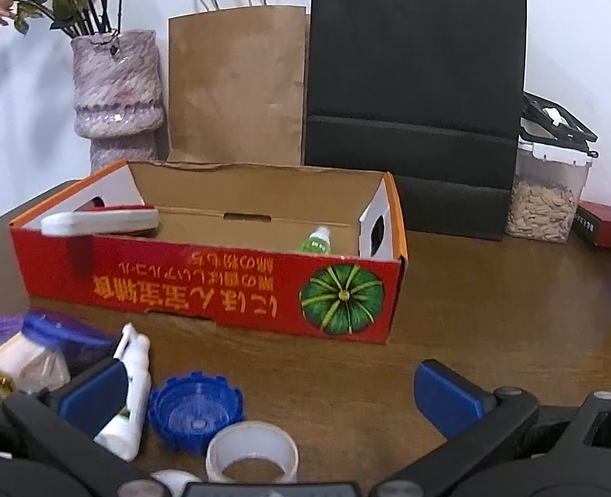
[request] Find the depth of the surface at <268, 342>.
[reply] Estimated at 0.312 meters.
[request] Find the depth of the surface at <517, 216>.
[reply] Estimated at 0.504 meters.
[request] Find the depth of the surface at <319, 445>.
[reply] Estimated at 0.228 meters.
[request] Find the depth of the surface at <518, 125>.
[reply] Estimated at 0.447 meters.
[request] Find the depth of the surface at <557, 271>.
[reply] Estimated at 0.434 meters.
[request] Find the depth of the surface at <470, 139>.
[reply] Estimated at 0.468 meters.
